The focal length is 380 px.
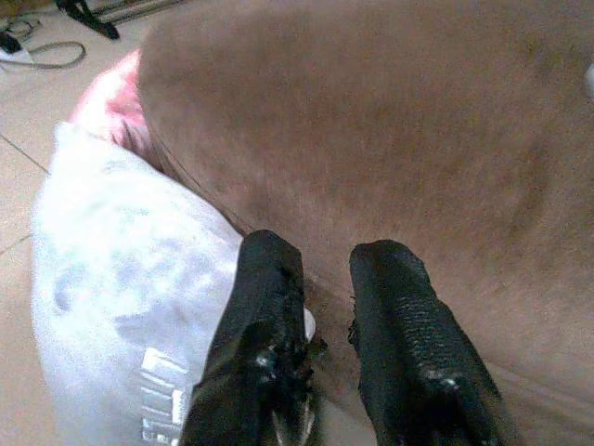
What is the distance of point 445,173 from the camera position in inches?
8.24

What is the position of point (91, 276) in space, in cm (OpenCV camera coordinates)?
(-11.4, 3.1, 20.7)

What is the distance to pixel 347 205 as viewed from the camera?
21.6 cm

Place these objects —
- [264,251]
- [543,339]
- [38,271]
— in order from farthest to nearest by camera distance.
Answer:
[38,271] > [543,339] > [264,251]

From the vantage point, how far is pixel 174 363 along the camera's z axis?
0.182 metres

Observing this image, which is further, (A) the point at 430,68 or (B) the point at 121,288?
(A) the point at 430,68

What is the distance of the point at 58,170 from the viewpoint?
0.907 feet

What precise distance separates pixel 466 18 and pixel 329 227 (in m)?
0.237

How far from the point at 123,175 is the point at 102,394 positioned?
13.5cm

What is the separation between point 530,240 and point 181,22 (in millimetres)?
379

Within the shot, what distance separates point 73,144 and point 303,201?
19.4 centimetres

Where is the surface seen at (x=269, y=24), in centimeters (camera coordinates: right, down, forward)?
(-2.4, -17.3, 33.1)

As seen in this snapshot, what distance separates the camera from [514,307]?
17.3 cm

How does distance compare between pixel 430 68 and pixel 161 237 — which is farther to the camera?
pixel 430 68

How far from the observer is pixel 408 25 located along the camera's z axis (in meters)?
0.307

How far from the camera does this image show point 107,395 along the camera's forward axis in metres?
0.190

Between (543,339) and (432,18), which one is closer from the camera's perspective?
(543,339)

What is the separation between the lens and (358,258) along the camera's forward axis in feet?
0.296

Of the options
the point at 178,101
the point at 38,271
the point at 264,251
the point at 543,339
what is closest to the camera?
the point at 264,251

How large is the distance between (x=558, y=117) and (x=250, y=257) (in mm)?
224

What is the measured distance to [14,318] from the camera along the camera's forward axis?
611 millimetres

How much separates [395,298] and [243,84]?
0.825 feet

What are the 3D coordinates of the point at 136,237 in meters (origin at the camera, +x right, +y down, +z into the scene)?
(-0.089, 0.010, 0.209)
